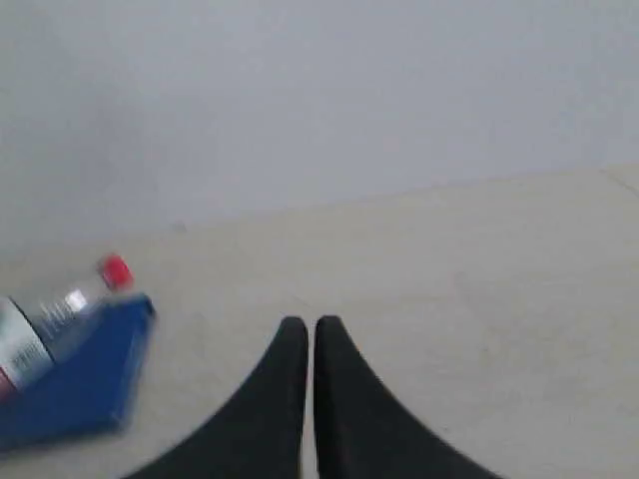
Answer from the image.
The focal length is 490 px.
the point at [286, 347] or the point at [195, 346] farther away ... point at [195, 346]
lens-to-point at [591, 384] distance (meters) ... 0.358
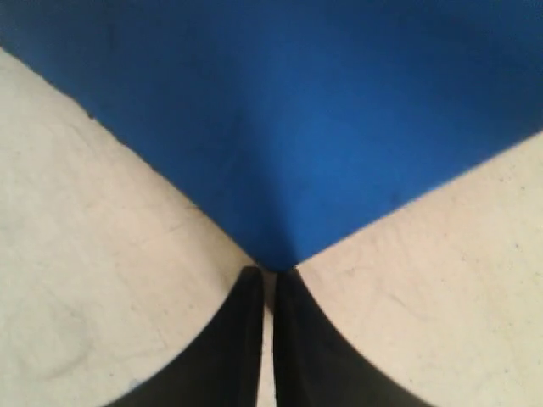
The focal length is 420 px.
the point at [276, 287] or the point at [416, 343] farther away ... point at [416, 343]
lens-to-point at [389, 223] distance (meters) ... 0.133
